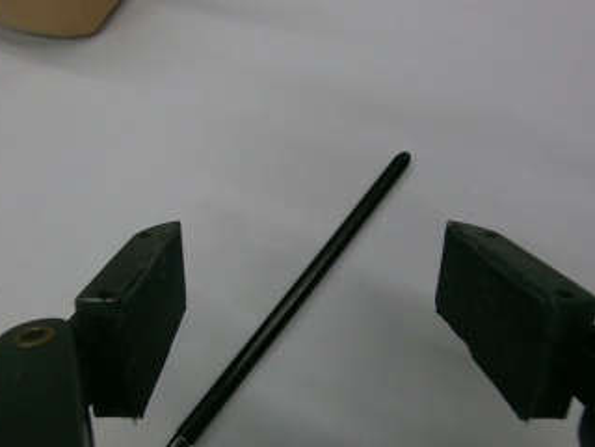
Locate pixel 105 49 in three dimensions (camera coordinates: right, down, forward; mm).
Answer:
(-87, -79, 177)

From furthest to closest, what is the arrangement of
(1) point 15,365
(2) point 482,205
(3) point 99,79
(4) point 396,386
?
(3) point 99,79, (2) point 482,205, (4) point 396,386, (1) point 15,365

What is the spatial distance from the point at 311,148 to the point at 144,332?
0.329ft

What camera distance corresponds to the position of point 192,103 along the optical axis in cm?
16.2

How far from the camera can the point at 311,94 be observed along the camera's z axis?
165mm

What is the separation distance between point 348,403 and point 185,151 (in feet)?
0.338

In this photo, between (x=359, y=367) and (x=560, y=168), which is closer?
(x=359, y=367)

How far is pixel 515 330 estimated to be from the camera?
73 mm

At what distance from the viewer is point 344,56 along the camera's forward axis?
0.175m

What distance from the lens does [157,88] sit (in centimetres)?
16.6

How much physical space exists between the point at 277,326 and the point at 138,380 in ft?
0.186

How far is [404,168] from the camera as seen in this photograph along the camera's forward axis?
14.6cm

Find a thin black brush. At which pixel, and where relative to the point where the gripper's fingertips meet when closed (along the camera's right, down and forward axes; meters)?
[302,287], offset (-0.001, 0.013, 0.012)

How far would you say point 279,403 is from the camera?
11.1 cm

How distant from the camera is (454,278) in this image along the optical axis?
9.2 centimetres

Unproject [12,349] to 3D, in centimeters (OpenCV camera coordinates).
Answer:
(-4.2, 1.8, 5.7)

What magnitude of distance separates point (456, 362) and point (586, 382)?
0.172 feet

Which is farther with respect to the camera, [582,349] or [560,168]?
[560,168]
